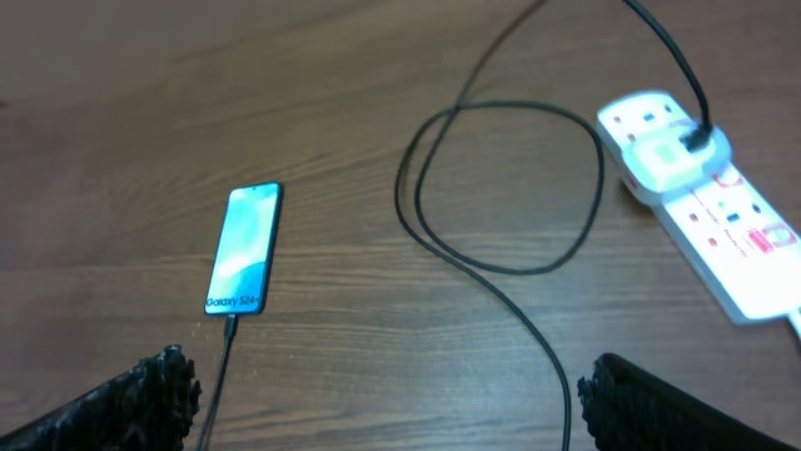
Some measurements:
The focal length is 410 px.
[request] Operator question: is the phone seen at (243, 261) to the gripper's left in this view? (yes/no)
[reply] Yes.
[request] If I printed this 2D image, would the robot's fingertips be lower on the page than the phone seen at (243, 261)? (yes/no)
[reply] Yes.
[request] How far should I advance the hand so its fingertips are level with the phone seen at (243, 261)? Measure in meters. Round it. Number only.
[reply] 0.33
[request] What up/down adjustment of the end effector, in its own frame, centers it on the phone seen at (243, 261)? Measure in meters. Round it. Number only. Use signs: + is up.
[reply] -0.16
